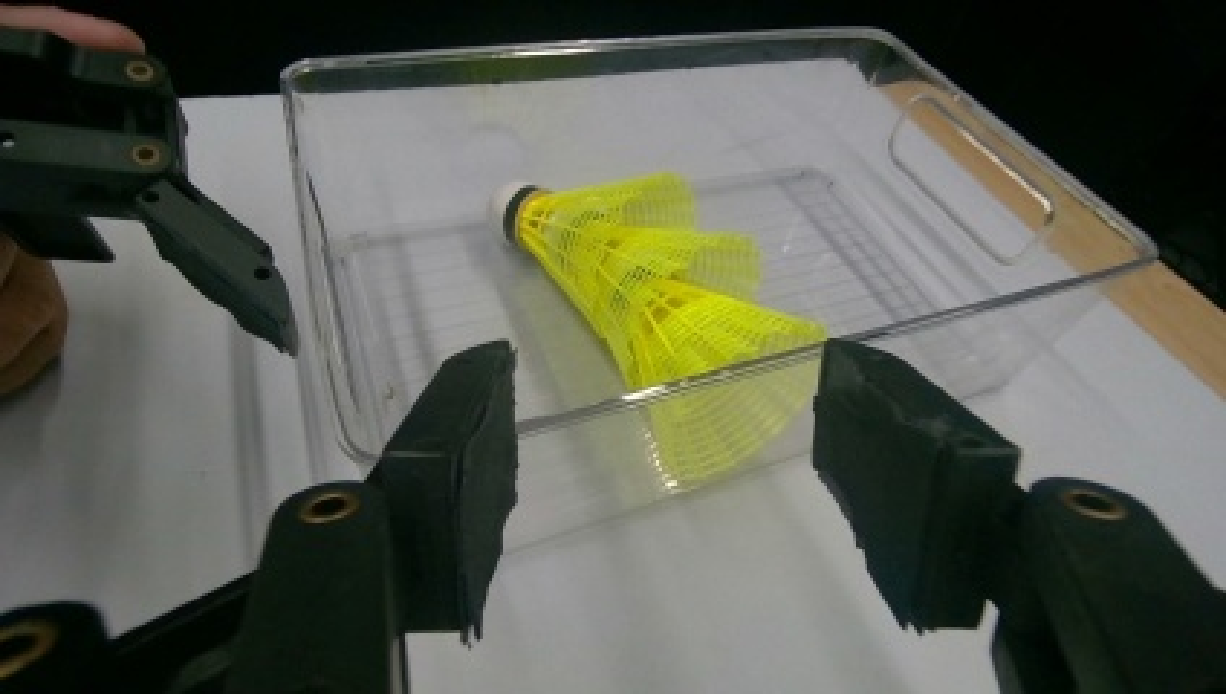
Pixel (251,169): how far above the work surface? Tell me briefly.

Measured up from the work surface, pixel (251,169) is at 0.000m.

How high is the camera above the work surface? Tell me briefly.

The camera is 0.193m above the work surface.

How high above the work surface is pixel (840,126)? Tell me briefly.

Relative to the work surface, the height of pixel (840,126) is 0.027m.

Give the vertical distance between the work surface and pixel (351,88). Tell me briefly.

Relative to the work surface, the height of pixel (351,88) is 0.069m.

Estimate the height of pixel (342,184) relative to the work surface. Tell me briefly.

Measured up from the work surface, pixel (342,184) is at 0.025m.

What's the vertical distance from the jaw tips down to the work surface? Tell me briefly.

To bring its tips level with the work surface, the hand must descend 0.103m.

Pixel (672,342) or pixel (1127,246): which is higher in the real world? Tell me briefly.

Of pixel (672,342) and pixel (1127,246), pixel (1127,246) is higher.

